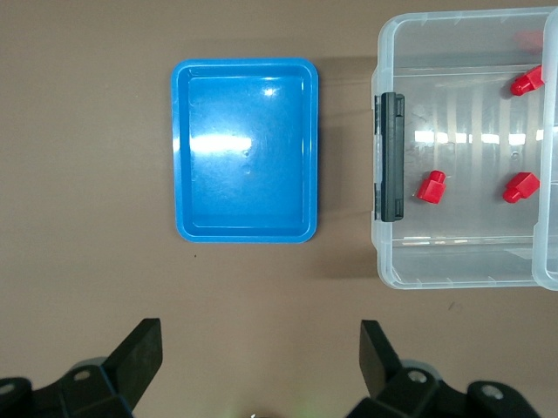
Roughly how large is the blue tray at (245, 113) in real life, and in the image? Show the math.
Real size ≈ 32.6 cm
Edges: (244, 59), (244, 241)
Apparent size = 241 - 59 = 182 px
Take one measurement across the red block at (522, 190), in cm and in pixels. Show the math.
Real size ≈ 4.3 cm
Edges: (512, 178), (529, 197)
Apparent size = √((529 - 512)² + (197 - 178)²) = 25 px
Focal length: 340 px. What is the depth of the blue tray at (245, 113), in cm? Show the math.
Depth = focal length · real size / apparent size = 340 · 32.6 / 182 = 60.9 cm
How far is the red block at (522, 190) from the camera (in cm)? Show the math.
Depth = focal length · real size / apparent size = 340 · 4.3 / 25 = 58.5 cm
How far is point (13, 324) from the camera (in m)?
0.695
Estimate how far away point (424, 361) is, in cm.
68.1
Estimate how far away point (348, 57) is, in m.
0.612
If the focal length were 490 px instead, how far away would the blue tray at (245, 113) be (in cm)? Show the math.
Depth = focal length · real size / apparent size = 490 · 32.6 / 182 = 87.8 cm
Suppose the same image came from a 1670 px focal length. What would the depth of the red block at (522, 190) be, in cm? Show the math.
Depth = focal length · real size / apparent size = 1670 · 4.3 / 25 = 287.2 cm
